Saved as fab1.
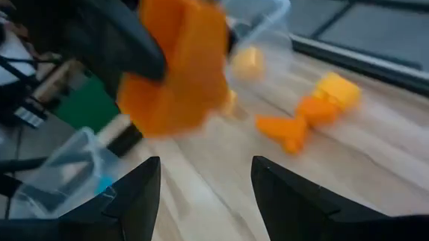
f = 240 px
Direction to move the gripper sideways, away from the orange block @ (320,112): left.
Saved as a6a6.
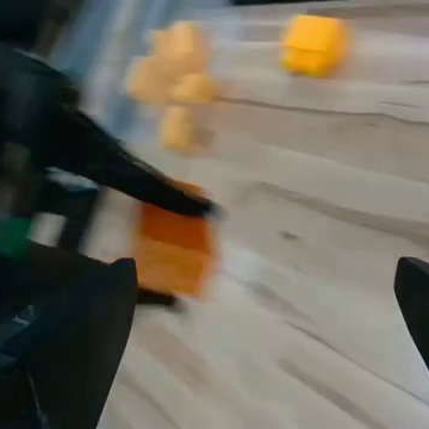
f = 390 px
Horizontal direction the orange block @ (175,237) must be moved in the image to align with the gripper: right.
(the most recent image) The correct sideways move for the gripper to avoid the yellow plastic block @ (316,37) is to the left.
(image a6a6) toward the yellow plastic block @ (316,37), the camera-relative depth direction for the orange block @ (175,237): farther
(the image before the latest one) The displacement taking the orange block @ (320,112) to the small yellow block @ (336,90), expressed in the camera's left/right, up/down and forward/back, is 3.2 cm right, 3.9 cm up and 0.5 cm forward.
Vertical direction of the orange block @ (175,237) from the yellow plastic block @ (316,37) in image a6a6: down
